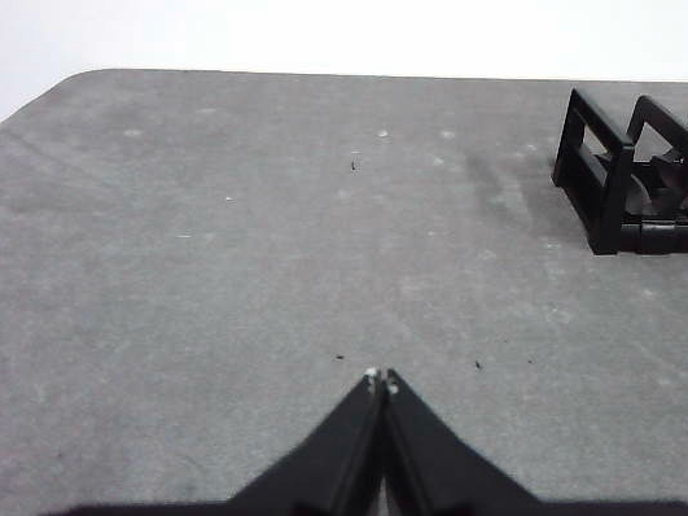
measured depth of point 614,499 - 23.9 cm
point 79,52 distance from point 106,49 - 3.3 cm
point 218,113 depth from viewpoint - 62.2 cm
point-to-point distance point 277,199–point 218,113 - 20.5 cm
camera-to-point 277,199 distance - 46.4 cm
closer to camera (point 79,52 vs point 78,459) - point 78,459
